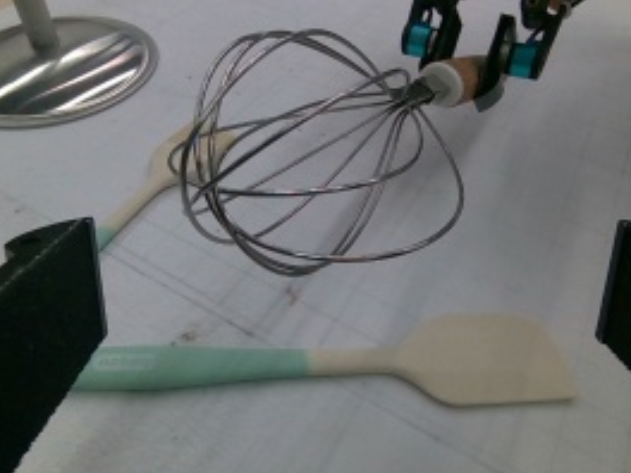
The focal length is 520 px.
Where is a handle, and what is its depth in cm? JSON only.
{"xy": [144, 369], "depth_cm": 20.3}
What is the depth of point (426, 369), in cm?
21.0
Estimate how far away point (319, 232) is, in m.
0.263
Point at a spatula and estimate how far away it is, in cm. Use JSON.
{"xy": [479, 359], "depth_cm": 21.4}
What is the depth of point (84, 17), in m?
0.412
